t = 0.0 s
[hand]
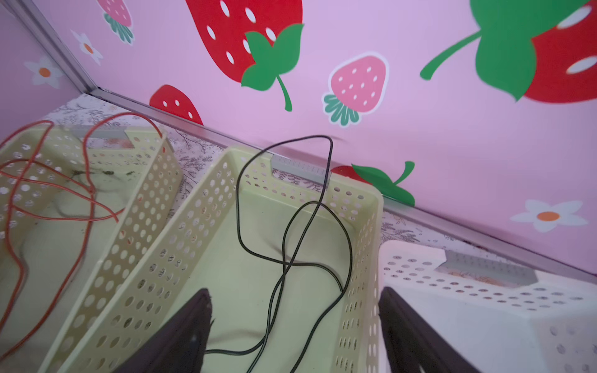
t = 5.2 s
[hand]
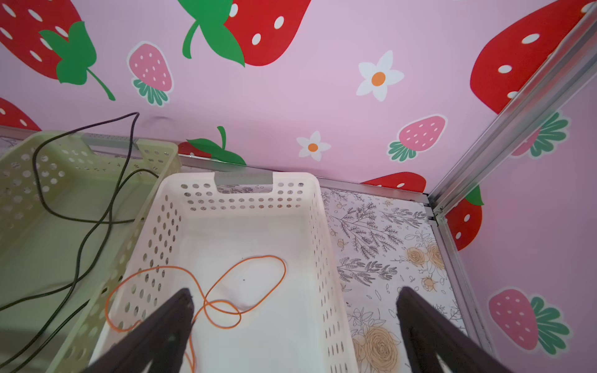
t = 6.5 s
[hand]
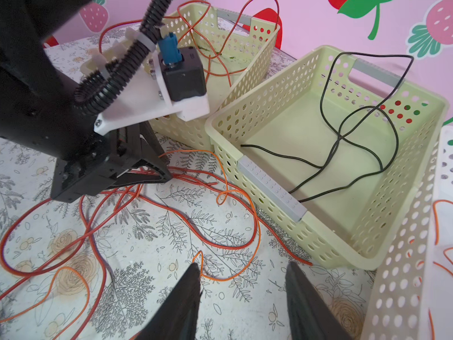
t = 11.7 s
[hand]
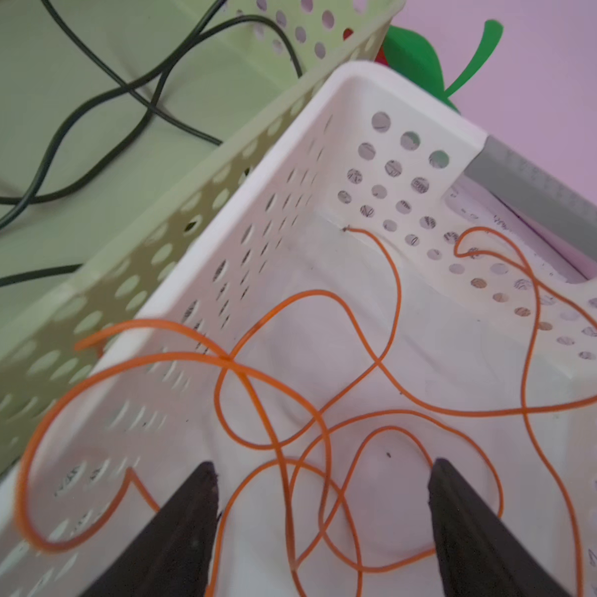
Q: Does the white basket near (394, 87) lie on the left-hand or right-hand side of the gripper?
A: Right.
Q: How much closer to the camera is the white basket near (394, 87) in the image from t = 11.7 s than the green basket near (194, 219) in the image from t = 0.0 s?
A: 0.112m.
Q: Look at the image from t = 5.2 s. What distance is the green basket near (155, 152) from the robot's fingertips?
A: Around 0.323m.
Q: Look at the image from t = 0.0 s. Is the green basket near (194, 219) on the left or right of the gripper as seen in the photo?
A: Left.
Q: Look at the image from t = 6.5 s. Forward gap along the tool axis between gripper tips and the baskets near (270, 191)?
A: Around 0.088m.
